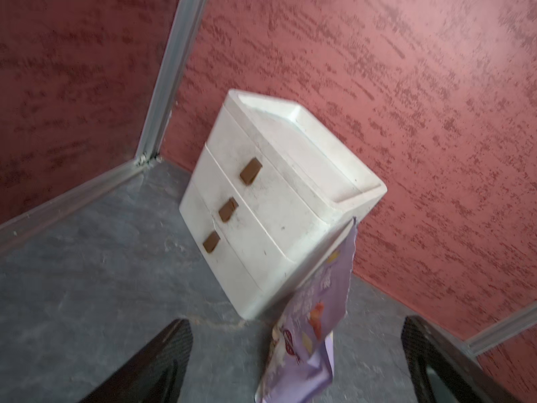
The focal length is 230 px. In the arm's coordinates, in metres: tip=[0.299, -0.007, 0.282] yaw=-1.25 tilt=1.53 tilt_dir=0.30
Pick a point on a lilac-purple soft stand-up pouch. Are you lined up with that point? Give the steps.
Lilac-purple soft stand-up pouch: at (298, 374)
Spot straight below the gripper: below the picture
Gap right in the picture ≈ 0.125 m
Gap up in the picture ≈ 0.088 m
Picture right, in the arm's axes = (cos(yaw), sin(yaw)) = (cos(-1.25), sin(-1.25)) = (0.315, -0.949)
Picture up, in the arm's axes = (-sin(yaw), cos(yaw)) = (0.949, 0.315)
Move = gap right × picture right + gap up × picture up = 0.125 × (0.315, -0.949) + 0.088 × (0.949, 0.315) = (0.123, -0.091) m
Target = tip + move = (0.299, -0.007) + (0.123, -0.091) = (0.422, -0.098) m
Distance to move = √(0.123² + (-0.091)²) = 0.153 m
Lined up (within 0.02 m)? 0.153 ≥ 0.02, so no
